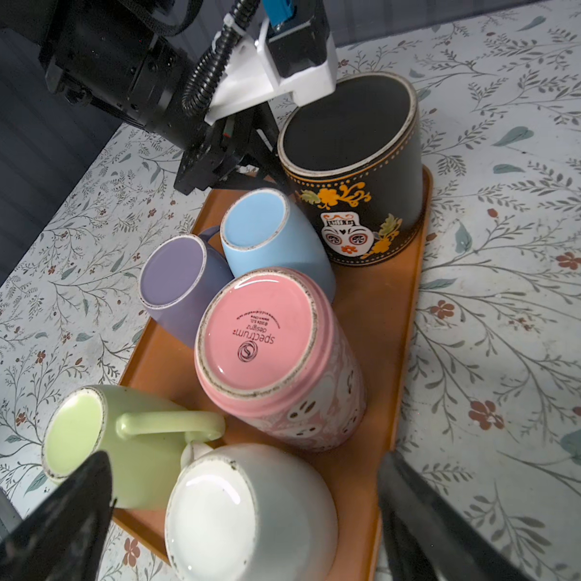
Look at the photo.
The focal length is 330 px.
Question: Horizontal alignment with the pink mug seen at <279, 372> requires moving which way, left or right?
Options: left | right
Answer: right

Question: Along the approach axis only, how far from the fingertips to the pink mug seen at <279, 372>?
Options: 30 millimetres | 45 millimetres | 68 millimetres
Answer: 68 millimetres

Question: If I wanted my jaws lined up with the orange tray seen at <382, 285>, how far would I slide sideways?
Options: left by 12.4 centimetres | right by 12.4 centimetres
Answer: right by 12.4 centimetres

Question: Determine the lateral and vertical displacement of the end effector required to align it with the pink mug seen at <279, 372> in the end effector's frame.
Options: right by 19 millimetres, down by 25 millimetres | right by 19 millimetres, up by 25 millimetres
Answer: right by 19 millimetres, down by 25 millimetres

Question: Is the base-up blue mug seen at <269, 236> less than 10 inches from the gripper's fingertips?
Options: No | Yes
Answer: Yes

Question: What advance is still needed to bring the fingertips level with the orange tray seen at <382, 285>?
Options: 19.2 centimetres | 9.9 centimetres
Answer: 19.2 centimetres

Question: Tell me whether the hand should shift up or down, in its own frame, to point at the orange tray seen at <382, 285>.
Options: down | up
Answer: down

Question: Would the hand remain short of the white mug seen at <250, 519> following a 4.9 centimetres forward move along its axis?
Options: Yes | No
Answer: No

